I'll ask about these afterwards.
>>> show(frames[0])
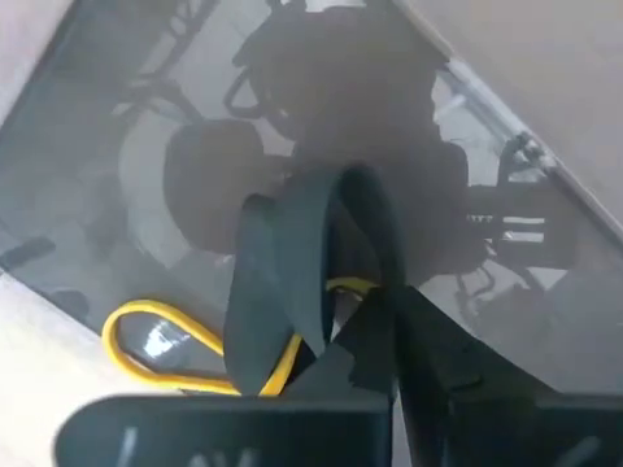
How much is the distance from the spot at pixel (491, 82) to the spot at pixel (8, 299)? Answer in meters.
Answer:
0.146
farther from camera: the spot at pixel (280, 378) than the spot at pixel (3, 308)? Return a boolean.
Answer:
False
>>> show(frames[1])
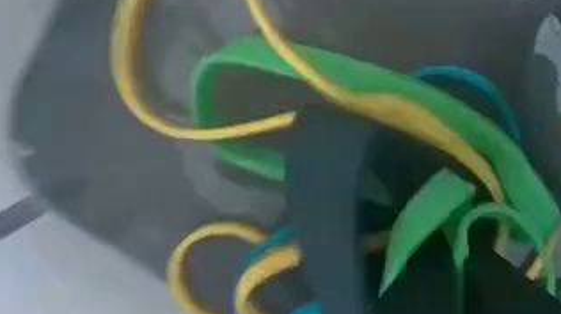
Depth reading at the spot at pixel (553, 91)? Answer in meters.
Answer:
0.109
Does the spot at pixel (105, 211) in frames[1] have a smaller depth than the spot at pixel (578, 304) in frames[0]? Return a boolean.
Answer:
False
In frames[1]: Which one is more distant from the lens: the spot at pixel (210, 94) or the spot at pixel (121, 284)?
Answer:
spot at pixel (121, 284)
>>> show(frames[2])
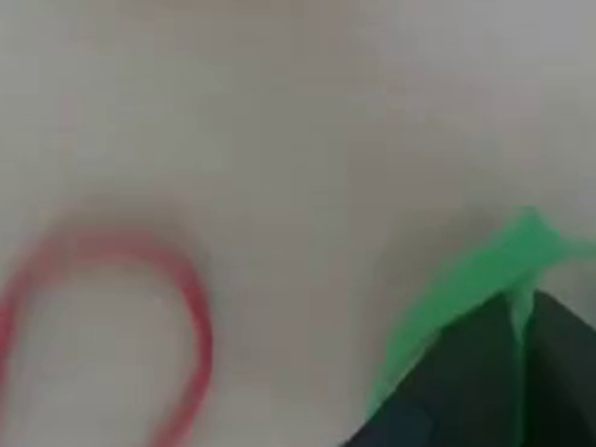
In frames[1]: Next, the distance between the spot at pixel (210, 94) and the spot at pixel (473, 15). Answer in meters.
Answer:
0.056
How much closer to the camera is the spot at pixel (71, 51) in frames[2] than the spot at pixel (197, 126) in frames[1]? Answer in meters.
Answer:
0.036
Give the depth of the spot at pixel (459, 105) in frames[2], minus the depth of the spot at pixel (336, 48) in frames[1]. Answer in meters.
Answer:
-0.022
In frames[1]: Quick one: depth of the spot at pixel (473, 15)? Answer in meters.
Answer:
0.109
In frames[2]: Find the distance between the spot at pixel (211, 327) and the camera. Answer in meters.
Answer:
0.102
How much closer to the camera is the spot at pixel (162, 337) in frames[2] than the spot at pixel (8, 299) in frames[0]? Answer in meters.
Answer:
0.030
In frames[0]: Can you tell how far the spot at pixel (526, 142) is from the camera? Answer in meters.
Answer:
0.095
